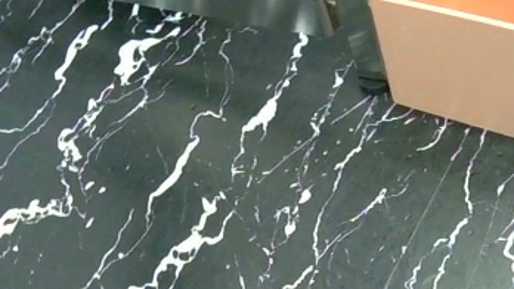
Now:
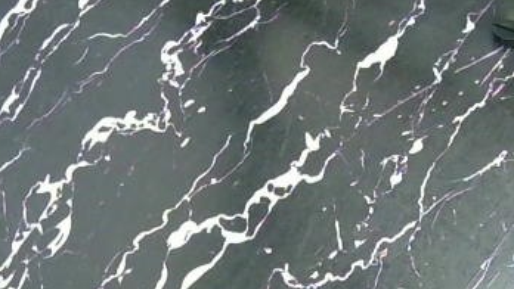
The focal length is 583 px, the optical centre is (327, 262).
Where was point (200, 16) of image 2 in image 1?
[91, 103]
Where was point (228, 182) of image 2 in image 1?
[134, 254]
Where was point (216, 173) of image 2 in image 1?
[122, 247]
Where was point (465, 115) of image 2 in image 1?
[345, 161]
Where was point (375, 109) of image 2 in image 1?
[264, 167]
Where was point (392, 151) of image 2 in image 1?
[283, 203]
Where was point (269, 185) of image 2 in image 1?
[174, 251]
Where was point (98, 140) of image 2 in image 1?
[4, 233]
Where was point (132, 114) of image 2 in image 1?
[35, 203]
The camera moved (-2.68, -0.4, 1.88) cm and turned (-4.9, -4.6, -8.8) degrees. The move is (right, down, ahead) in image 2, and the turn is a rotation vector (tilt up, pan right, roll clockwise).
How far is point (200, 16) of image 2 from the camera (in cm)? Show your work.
In image 1: (91, 103)
Lens distortion: small
Corrected for the turn = (91, 103) rotated by (4.9, 4.6, 8.8) degrees = (168, 22)
Shift in x = 168 - 200 = -32 px
Pixels from centre = 168 - 327 = -159 px
Depth = (focal length * move right - pixels from centre * move ahead) / shift = (583 * (-2.68) - (-159) * 1.88) / (-32) = (-1562.44 - (-298.92)) / (-32) = -1263.52 / (-32) = 39.5 cm
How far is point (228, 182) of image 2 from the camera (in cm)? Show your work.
In image 1: (134, 254)
Lens distortion: small
Corrected for the turn = (134, 254) rotated by (4.9, 4.6, 8.8) degrees = (191, 179)
Shift in x = 191 - 228 = -37 px
Pixels from centre = 191 - 327 = -136 px
Depth = (focal length * move right - pixels from centre * move ahead) / shift = (583 * (-2.68) - (-136) * 1.88) / (-37) = (-1562.44 - (-255.68)) / (-37) = -1306.76 / (-37) = 35.3 cm
